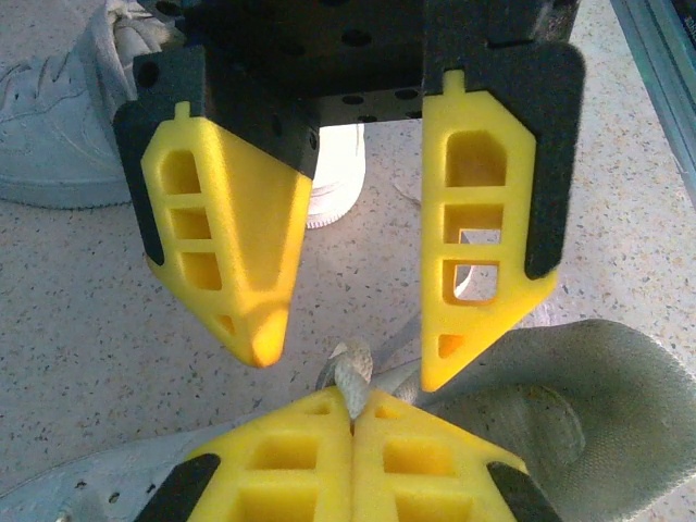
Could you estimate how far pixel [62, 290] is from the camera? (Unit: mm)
Around 254 mm.

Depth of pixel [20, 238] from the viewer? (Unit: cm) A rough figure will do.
Around 27 cm.

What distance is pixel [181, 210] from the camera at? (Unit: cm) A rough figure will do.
Around 10 cm.

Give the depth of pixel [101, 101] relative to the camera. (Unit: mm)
Around 207 mm.

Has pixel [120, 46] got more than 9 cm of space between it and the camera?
Yes.

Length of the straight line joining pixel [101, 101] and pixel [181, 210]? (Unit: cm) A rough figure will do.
Around 15 cm.

